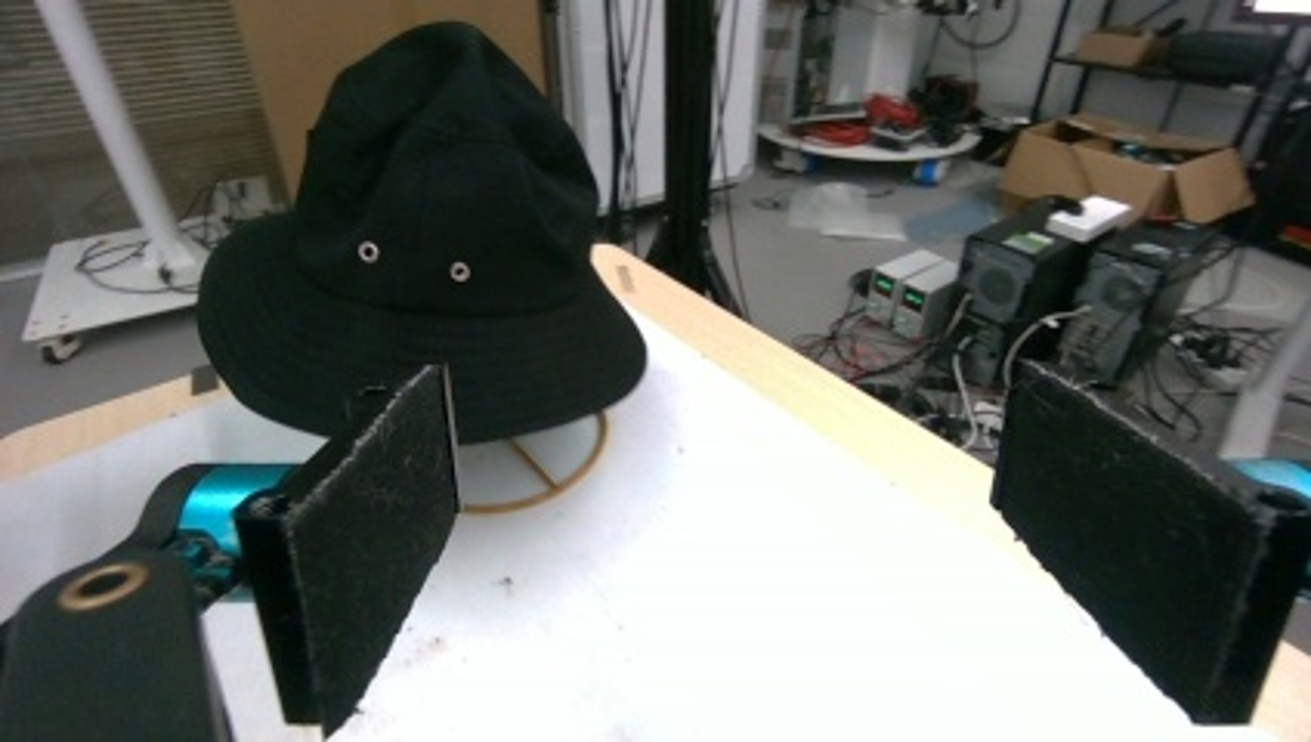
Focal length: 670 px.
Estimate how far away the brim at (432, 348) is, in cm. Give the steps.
Actual size ≈ 24.1 cm
Edge pixels: (200, 305), (632, 386)
Size in pixels = √((632 − 200)² + (386 − 305)²) = 440 px
Distance = focal length × actual size / size in pixels = 670 × 24.1 / 440 = 36.7 cm
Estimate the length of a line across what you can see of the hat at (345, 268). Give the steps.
Actual size ≈ 22.9 cm
Edge pixels: (200, 313), (594, 194)
Size in pixels = √((594 − 200)² + (313 − 194)²) = 412 px
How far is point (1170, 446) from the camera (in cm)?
7.0
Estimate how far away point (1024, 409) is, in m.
0.093
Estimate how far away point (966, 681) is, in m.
0.344
